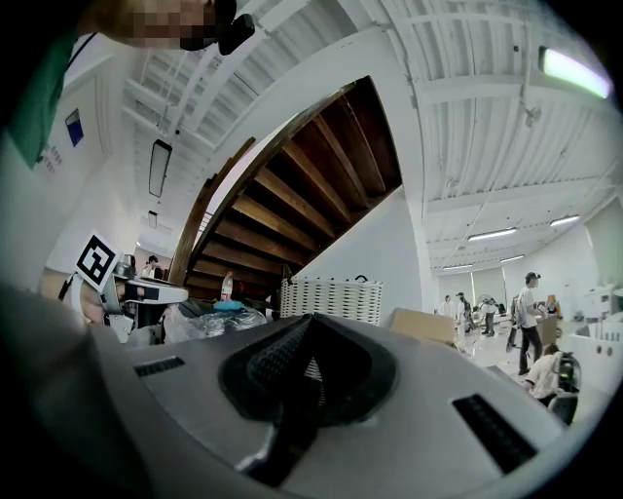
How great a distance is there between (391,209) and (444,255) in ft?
11.768

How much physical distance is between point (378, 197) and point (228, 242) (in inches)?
70.52

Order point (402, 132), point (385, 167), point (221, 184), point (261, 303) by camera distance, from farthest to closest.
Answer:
1. point (261, 303)
2. point (385, 167)
3. point (221, 184)
4. point (402, 132)

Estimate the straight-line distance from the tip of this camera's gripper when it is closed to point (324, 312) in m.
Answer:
0.281

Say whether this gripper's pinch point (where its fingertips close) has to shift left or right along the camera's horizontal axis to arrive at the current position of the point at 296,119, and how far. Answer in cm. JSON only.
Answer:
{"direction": "left", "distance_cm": 11.0}

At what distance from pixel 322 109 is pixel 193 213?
1613 mm

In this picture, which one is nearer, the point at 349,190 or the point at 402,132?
the point at 402,132

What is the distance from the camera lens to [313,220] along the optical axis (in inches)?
59.02

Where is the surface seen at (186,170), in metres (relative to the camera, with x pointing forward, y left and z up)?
(1.558, 1.798, 1.055)

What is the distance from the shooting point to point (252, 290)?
1989 millimetres

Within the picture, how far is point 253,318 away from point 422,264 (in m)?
1.785

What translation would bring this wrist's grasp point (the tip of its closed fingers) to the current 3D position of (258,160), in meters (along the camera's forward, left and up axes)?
(0.793, 0.374, 0.635)

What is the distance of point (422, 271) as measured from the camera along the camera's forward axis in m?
1.421

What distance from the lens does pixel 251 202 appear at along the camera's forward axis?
116.0cm

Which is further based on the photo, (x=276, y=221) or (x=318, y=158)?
(x=276, y=221)

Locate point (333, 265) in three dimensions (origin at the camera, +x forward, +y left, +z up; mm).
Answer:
(1813, -248, -261)

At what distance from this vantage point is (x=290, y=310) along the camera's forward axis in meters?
0.418

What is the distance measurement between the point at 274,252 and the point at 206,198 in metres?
0.927

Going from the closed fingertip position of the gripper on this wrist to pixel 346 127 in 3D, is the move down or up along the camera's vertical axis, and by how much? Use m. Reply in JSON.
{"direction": "up", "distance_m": 0.967}

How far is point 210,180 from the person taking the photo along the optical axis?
1505mm

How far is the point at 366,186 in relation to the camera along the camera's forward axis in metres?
1.567

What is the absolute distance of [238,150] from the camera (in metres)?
1.124

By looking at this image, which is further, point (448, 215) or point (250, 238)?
point (448, 215)

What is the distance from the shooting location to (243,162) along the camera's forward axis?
1.133 m

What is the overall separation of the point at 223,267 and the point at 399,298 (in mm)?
1967

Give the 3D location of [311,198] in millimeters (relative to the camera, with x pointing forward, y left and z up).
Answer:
(1386, 25, 449)

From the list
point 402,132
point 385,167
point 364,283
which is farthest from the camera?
point 385,167
